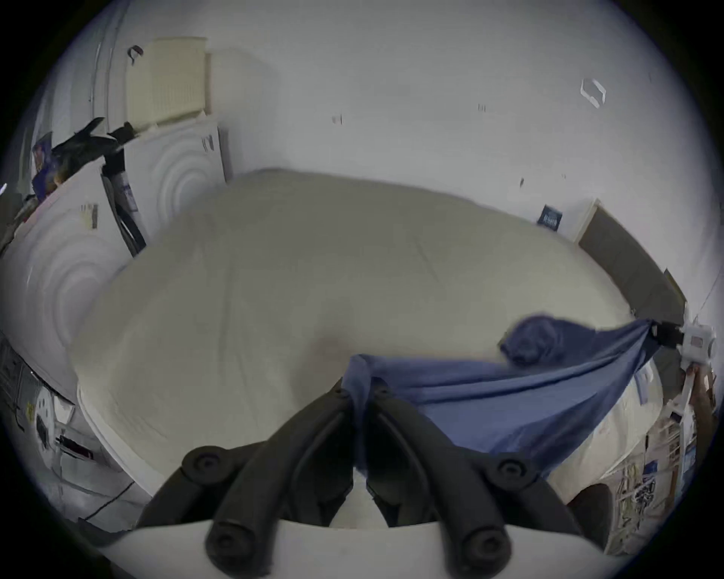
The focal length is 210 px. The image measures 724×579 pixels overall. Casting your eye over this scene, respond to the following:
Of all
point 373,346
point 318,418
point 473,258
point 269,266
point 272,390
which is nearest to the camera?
point 318,418

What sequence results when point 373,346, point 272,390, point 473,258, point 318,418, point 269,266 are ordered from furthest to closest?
point 473,258 → point 269,266 → point 373,346 → point 272,390 → point 318,418

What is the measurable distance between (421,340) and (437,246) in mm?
304

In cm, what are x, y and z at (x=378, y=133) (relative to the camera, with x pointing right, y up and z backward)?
(7.5, 71.7, -80.7)

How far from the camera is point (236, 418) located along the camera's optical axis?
21.9 centimetres

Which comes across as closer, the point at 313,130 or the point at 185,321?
the point at 185,321

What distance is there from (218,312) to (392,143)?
0.963m

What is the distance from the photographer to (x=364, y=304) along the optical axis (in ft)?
1.231

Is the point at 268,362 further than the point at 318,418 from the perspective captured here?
Yes

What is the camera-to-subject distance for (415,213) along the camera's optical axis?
0.679 m

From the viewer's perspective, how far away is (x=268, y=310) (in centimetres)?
34.3

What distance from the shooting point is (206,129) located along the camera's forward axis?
619mm

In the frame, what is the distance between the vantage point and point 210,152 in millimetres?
704

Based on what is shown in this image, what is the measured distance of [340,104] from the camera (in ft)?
2.365

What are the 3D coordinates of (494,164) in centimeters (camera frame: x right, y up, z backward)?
(65.2, 62.3, -80.7)

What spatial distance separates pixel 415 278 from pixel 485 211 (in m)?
0.718

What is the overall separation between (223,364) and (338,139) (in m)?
1.010

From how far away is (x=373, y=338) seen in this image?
329 millimetres

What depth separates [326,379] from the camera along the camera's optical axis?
0.277m

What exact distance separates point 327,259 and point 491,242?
53.8 centimetres

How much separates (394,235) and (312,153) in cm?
71.6

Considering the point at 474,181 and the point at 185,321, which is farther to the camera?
the point at 474,181

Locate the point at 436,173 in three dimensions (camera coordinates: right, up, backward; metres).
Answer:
(0.361, 0.566, -0.902)
